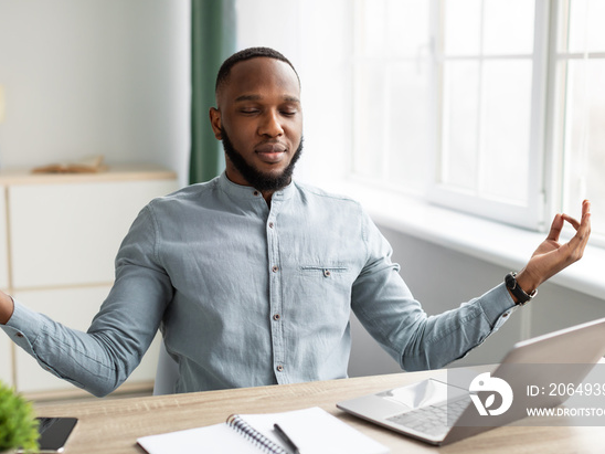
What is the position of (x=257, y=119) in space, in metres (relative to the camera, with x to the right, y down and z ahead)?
(-0.10, -0.23, 1.80)

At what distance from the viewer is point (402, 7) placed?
334 cm

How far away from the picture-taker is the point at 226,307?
1747mm

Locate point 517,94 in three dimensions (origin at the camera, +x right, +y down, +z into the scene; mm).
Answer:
(666, -411, 2636)

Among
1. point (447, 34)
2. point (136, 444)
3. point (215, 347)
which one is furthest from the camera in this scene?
point (447, 34)

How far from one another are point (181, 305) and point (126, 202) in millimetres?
1917

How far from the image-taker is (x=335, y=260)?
1.86 metres

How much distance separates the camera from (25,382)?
11.7 feet

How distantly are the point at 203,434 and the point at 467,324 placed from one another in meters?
0.66

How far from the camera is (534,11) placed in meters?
2.48

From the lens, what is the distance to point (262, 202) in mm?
1859

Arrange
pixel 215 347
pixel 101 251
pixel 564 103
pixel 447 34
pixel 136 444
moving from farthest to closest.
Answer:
1. pixel 101 251
2. pixel 447 34
3. pixel 564 103
4. pixel 215 347
5. pixel 136 444

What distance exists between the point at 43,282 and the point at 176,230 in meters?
1.92

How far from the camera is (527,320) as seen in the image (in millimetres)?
2275

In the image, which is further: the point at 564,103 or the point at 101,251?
the point at 101,251

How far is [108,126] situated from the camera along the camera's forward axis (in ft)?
13.1

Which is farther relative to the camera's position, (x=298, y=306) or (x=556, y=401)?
(x=298, y=306)

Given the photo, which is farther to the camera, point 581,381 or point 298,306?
point 298,306

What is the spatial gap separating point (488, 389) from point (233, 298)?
629mm

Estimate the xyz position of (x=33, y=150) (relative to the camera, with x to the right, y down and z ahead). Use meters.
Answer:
(-1.25, -0.36, 3.88)

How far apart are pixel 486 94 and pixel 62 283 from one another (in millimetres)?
1929

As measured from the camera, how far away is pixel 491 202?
275 cm

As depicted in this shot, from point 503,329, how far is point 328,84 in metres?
1.77
